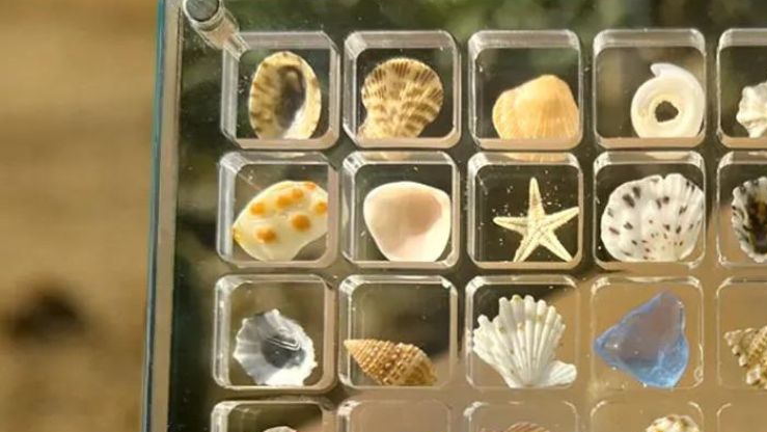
The depth of the seashell display case @ 580,402 is 0.22 meters.
The straight-line distance between the blue sea glass @ 649,343 and the seashell display case @ 580,402 is 0.01 meters.
The depth of the blue sea glass @ 649,343 is 0.22 meters.
Measured from the camera, the tiny starfish @ 538,226 is 0.22 meters away.
Going straight from the tiny starfish @ 538,226 to the surface at 217,284 covers 0.04 meters.
